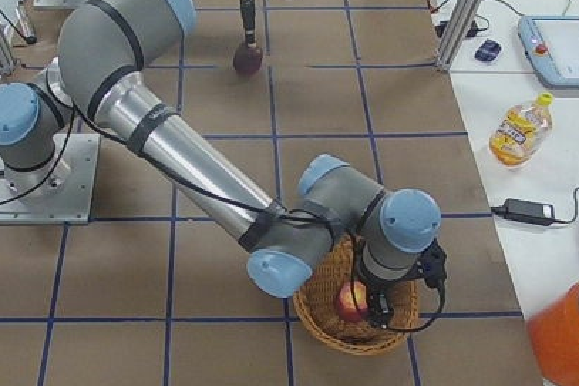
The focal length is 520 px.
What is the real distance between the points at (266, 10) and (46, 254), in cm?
95.3
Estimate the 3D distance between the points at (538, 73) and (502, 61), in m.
0.10
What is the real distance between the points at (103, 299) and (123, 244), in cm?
13.6
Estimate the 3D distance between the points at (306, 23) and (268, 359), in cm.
99.7
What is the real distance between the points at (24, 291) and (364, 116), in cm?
91.4
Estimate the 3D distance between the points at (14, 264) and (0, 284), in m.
0.05
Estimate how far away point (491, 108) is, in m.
1.44
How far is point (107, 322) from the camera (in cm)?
106.2
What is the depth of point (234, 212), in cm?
67.9
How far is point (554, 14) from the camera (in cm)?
162.0
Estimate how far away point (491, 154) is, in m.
1.35
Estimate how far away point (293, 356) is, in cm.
102.4
